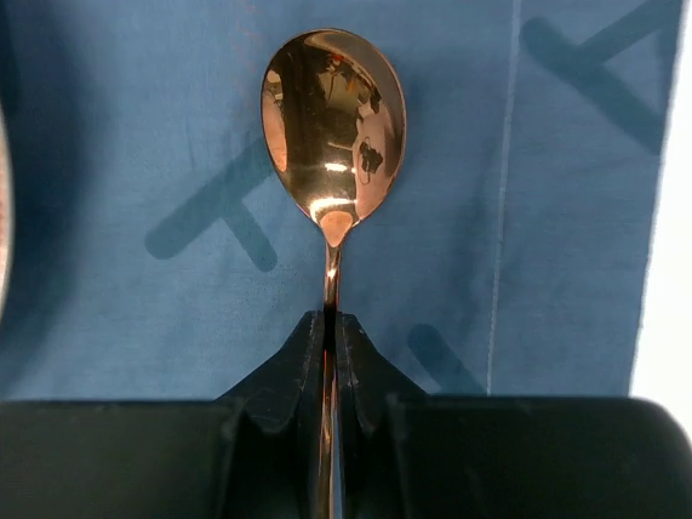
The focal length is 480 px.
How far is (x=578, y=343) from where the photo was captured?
0.539 feet

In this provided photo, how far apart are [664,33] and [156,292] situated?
172mm

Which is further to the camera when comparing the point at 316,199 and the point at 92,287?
the point at 92,287

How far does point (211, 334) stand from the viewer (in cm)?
15.9

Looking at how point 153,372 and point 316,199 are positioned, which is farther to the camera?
point 153,372

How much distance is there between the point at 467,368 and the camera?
165 millimetres

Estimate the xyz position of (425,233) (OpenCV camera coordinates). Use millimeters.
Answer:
(25, -8, 152)

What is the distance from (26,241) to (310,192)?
0.095 metres

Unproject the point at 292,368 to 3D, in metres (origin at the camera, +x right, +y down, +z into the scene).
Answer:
(-0.011, 0.022, 0.098)

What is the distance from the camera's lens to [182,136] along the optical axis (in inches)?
5.56

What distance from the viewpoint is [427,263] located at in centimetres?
15.5

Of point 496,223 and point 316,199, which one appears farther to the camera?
point 496,223

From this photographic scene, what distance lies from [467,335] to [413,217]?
1.76 inches

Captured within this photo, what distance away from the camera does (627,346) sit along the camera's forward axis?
0.165 meters

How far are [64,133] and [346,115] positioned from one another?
0.087 m

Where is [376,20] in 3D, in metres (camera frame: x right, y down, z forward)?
(0.009, -0.068, 0.135)

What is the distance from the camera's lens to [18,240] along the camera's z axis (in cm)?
14.8

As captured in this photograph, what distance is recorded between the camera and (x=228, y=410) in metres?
0.040

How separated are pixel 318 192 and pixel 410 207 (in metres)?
0.034

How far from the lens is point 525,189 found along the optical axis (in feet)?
0.490

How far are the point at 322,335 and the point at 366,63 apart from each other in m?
0.070
